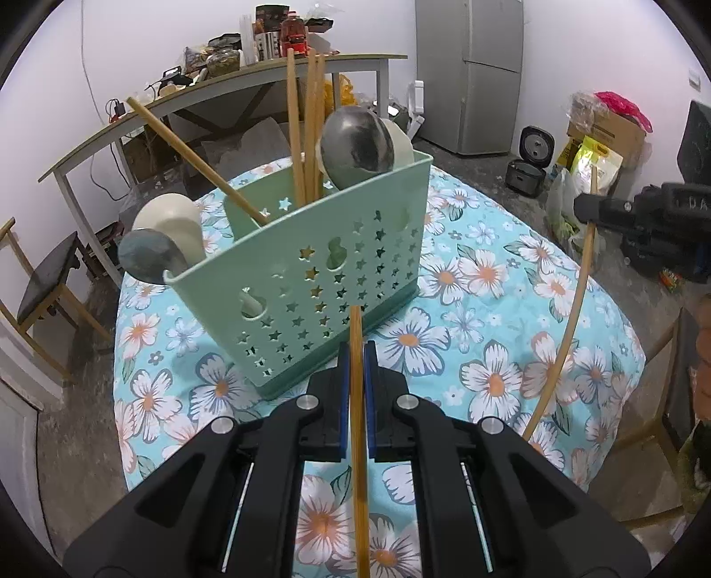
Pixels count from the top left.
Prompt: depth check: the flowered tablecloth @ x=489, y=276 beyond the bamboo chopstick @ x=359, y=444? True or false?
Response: true

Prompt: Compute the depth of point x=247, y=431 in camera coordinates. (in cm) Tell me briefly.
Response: Maybe 7.0 centimetres.

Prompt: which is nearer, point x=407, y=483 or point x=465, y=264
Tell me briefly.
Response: That would be point x=407, y=483.

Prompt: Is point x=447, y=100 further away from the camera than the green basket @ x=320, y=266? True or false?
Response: true

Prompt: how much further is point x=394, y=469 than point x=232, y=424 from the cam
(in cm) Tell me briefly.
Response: Approximately 9.1 centimetres.

